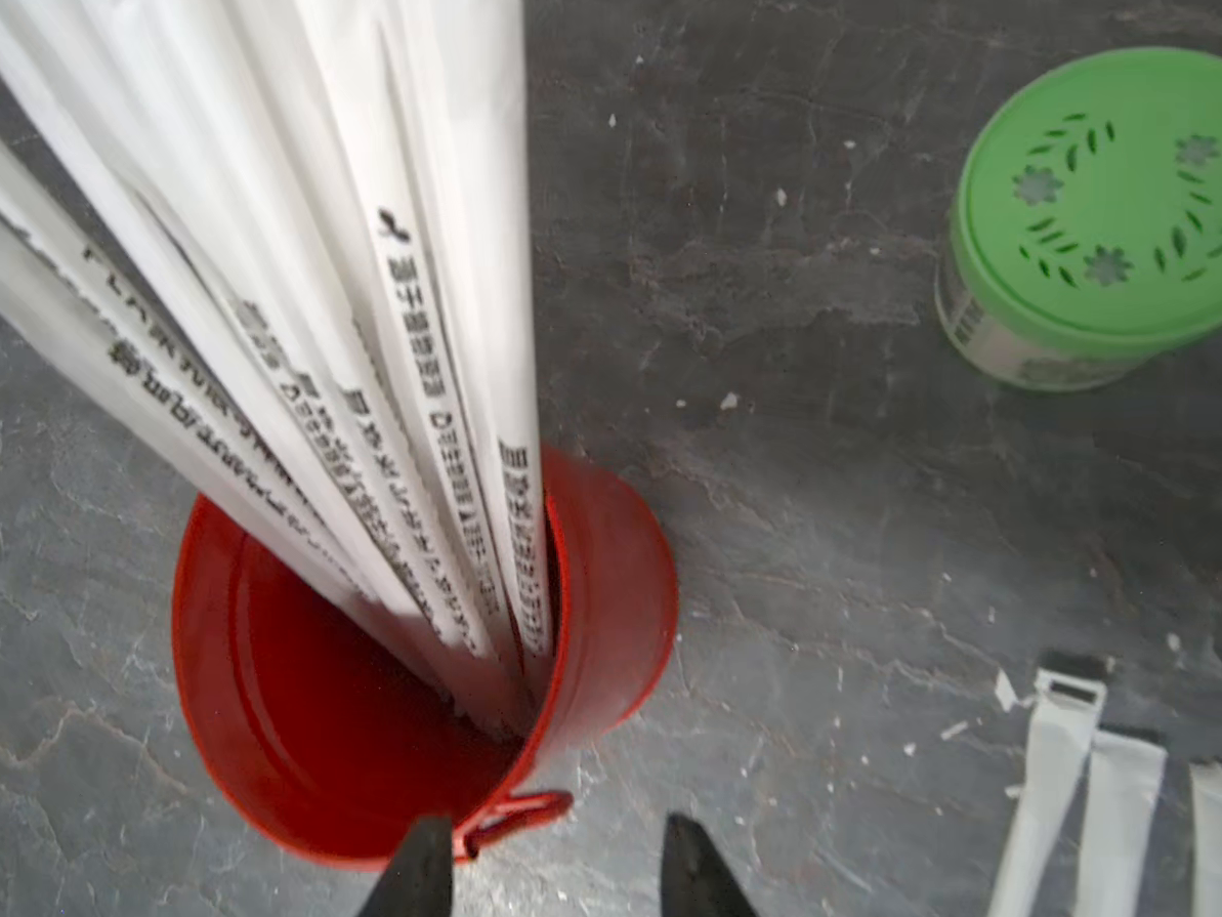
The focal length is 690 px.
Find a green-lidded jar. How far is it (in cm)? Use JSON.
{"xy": [1129, 203], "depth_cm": 15.8}
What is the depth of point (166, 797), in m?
0.286
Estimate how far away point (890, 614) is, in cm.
20.5
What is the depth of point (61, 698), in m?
0.315
